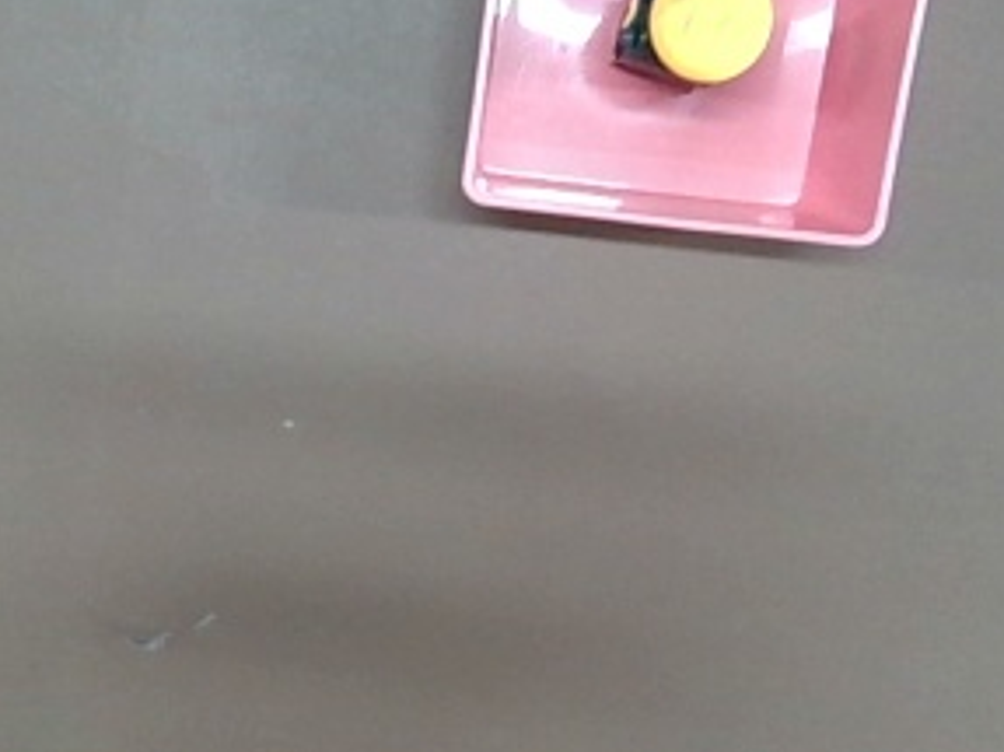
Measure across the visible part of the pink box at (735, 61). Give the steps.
Actual size ≈ 15.1 cm
Edge pixels: (484, 33), (908, 81)
Size in the image = sqrt((908 - 484)^2 + (81 - 33)^2) = 427 px
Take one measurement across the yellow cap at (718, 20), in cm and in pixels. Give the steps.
Actual size ≈ 4.1 cm
Edge pixels: (648, 20), (771, 20)
Size in the image = 771 - 648 = 123 px
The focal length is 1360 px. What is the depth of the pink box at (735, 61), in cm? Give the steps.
Depth = focal length * actual size / size in the image = 1360 * 15.1 / 427 = 48.1 cm
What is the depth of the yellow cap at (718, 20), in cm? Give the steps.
Depth = focal length * actual size / size in the image = 1360 * 4.1 / 123 = 45.3 cm
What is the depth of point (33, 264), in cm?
53.8
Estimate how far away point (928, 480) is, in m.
0.549
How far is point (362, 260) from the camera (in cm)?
53.5
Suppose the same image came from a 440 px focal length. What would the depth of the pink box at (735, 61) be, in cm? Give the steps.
Depth = focal length * actual size / size in the image = 440 * 15.1 / 427 = 15.6 cm
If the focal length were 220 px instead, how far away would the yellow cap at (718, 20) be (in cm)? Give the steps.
Depth = focal length * actual size / size in the image = 220 * 4.1 / 123 = 7.3 cm
